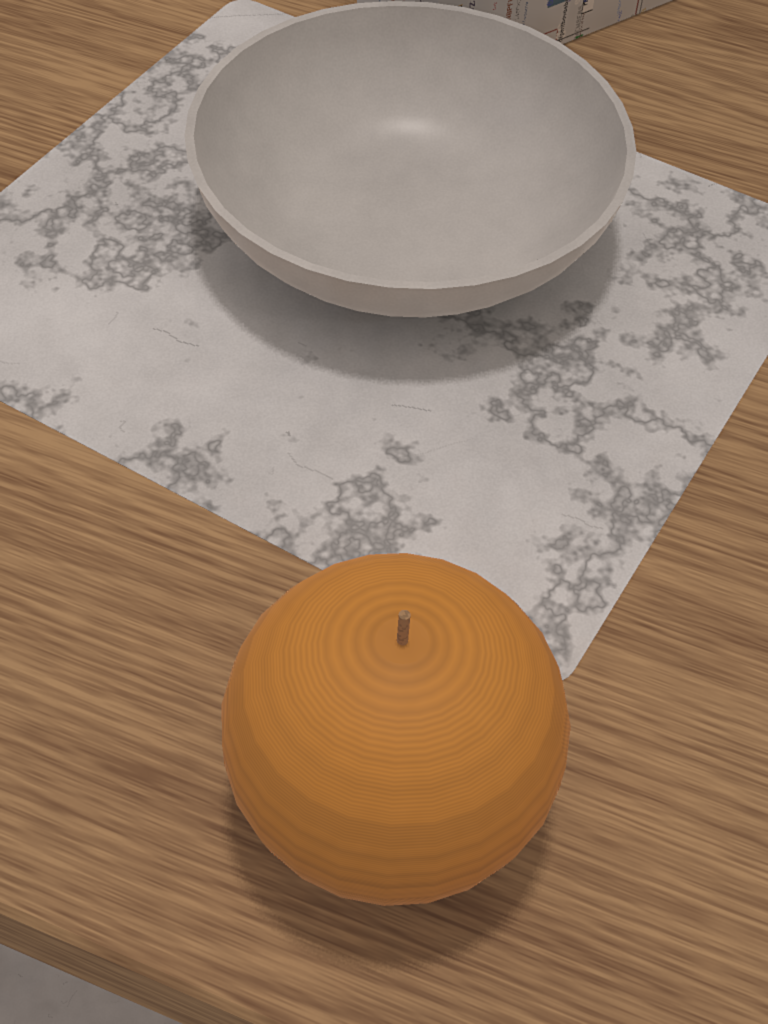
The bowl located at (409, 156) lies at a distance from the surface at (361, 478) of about 0.148 metres.
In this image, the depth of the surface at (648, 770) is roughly 0.378 metres.
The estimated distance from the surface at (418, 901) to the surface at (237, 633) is 0.104 metres.
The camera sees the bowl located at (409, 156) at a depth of 0.521 metres.
